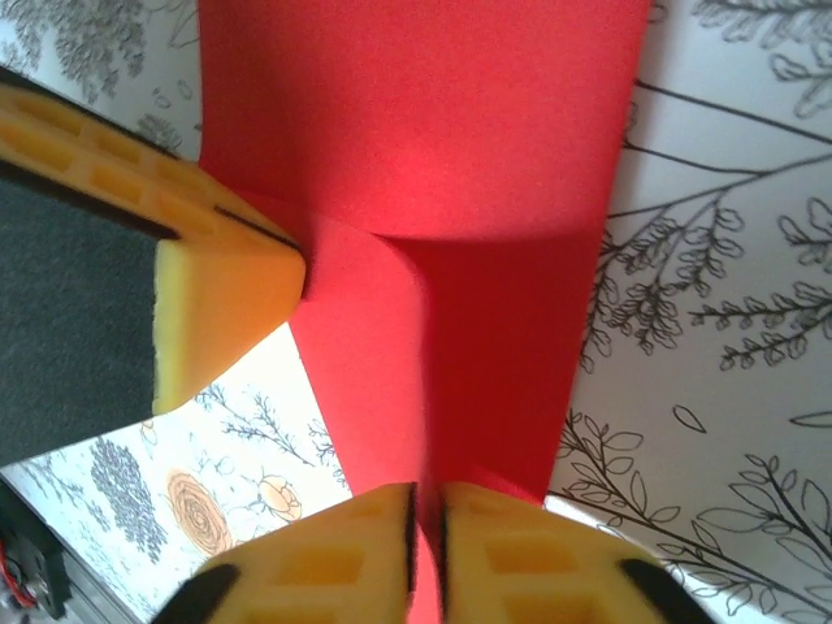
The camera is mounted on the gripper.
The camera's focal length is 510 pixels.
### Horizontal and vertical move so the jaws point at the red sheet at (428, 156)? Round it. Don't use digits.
Right by zero inches and up by two inches.

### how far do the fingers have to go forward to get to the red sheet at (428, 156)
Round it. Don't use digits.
One inch.

